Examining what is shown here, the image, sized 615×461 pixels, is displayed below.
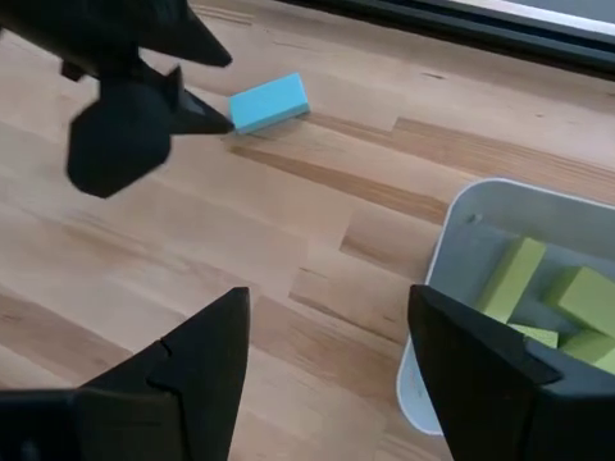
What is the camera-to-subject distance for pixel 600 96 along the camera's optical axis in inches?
12.23

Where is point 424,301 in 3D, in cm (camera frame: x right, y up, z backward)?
(2.7, -1.6, -9.6)

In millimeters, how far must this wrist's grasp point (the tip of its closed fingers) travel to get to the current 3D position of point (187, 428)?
56

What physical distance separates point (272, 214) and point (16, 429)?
11.75 inches

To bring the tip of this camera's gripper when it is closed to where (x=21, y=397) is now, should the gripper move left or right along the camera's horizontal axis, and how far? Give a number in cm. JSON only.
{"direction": "left", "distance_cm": 3.2}

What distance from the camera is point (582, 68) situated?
316 millimetres

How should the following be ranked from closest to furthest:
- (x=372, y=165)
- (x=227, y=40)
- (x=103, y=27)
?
(x=103, y=27), (x=372, y=165), (x=227, y=40)

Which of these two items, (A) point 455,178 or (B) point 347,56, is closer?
(A) point 455,178

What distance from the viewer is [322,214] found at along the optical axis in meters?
0.33

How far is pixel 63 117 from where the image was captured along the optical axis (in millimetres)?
378

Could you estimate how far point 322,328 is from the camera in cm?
31.0

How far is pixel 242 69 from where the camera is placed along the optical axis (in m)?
0.36

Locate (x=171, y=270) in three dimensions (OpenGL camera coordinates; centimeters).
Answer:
(-11.1, -3.3, -33.5)

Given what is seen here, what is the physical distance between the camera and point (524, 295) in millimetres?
287

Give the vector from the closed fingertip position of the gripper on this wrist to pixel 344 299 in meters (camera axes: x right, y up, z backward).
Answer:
(0.020, -0.032, -0.203)

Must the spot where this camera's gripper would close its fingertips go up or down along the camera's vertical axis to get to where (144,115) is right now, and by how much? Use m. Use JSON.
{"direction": "up", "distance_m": 0.078}

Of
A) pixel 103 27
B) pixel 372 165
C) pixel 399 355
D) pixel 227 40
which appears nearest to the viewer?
pixel 103 27

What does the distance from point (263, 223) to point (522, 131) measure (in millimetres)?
208

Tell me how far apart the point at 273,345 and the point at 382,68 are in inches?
9.35

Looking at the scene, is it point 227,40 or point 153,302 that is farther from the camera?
point 227,40

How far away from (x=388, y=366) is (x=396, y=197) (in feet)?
0.41

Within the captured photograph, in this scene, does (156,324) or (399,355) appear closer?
(399,355)

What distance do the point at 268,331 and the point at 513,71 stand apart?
0.28 metres

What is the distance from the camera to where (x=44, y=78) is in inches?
15.30

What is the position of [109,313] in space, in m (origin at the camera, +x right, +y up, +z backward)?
(-0.163, -0.068, -0.336)

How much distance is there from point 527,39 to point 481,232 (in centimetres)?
15.0

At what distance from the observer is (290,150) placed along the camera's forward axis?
34.0 cm
